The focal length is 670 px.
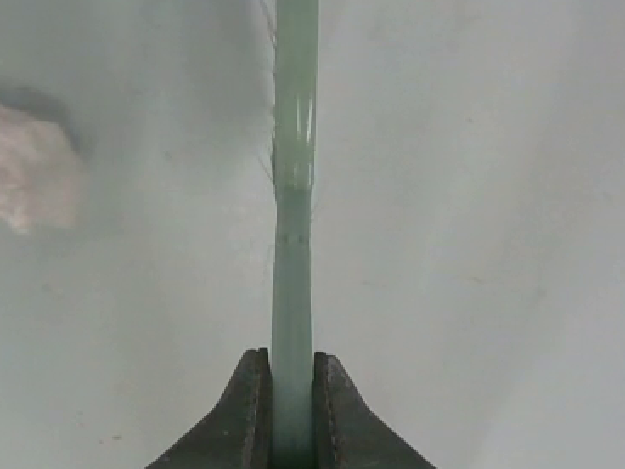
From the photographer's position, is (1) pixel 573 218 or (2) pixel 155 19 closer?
(2) pixel 155 19

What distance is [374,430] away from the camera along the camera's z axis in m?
0.096

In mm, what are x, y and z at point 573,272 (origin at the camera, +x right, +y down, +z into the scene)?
(150, 22, 384)

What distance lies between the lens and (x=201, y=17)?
30.6 centimetres

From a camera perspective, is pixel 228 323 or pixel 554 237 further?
pixel 554 237

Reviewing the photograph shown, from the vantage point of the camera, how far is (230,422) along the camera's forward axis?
0.099 meters

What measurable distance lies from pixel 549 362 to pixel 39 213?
300 mm

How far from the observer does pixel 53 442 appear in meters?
0.343

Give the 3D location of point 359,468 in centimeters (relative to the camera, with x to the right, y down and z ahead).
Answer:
(0.6, 2.9, 8.1)

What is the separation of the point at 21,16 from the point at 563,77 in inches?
10.41

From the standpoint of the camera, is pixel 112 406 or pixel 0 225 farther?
pixel 112 406

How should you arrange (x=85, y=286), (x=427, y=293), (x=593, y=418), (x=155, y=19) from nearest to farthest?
(x=155, y=19) < (x=85, y=286) < (x=427, y=293) < (x=593, y=418)

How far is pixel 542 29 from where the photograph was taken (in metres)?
0.342

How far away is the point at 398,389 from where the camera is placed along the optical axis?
0.381m

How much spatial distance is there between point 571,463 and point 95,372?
1.007 feet

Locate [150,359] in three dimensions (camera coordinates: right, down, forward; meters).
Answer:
(-0.087, 0.065, 0.343)

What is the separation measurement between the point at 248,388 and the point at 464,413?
30.9cm

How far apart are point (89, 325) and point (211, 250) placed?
0.073 metres

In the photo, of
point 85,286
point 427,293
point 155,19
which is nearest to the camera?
point 155,19

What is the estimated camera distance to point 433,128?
34.3cm

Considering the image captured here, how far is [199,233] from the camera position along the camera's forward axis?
331mm

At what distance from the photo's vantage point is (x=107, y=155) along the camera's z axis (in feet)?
1.025

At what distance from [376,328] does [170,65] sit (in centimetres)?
17.4
